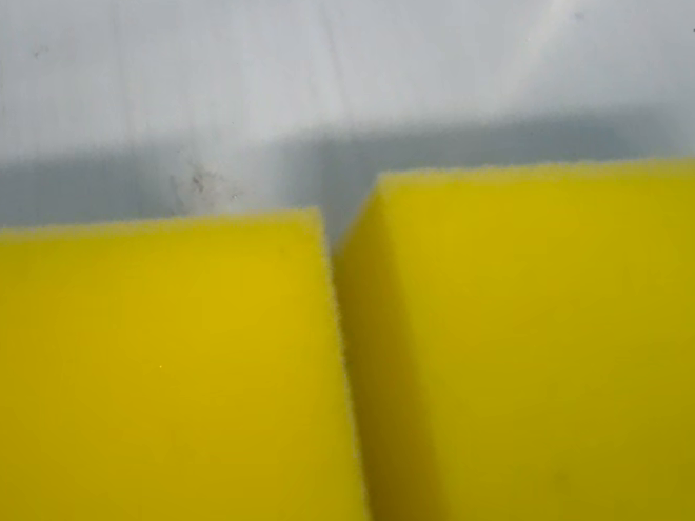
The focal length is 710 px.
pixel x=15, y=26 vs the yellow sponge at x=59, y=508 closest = the yellow sponge at x=59, y=508
